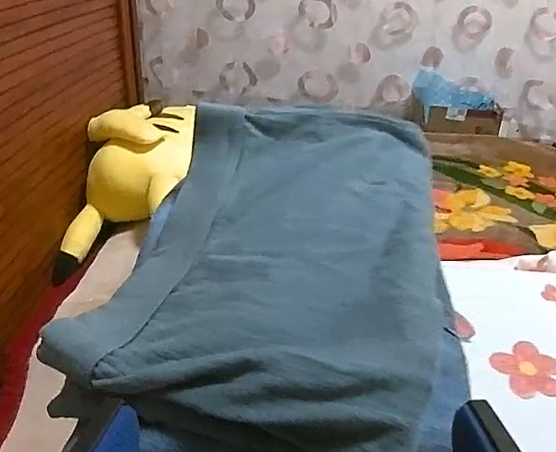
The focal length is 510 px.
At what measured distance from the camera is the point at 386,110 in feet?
6.466

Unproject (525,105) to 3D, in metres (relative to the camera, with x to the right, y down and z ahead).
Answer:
(0.985, -0.508, 1.846)

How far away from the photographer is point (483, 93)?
1862 mm

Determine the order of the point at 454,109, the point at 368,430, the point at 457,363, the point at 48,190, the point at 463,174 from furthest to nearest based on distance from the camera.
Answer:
the point at 454,109
the point at 463,174
the point at 48,190
the point at 457,363
the point at 368,430

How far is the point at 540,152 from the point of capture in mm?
1298

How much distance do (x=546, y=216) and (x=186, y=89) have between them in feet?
4.918

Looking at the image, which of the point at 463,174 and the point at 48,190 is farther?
the point at 463,174

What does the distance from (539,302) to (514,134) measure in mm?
1785

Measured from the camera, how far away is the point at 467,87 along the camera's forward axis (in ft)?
6.146

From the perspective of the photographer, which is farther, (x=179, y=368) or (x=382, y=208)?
(x=382, y=208)

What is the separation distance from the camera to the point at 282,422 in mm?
143

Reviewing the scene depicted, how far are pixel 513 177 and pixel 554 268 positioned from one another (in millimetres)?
611

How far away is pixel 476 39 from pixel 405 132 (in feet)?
5.856

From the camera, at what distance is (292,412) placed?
0.472ft

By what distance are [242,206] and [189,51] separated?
1873mm

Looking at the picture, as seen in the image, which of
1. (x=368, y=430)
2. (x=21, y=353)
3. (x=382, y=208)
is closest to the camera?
(x=368, y=430)

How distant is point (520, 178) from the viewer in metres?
1.166

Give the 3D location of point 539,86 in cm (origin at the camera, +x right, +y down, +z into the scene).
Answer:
(103.3, -58.2, 179.3)

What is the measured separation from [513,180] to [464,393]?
110.0cm

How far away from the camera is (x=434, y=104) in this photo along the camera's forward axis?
178.5 cm

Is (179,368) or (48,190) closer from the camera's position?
(179,368)

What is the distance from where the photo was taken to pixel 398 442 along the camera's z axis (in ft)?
0.453

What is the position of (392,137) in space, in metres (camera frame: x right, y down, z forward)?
(0.063, -0.051, 0.278)
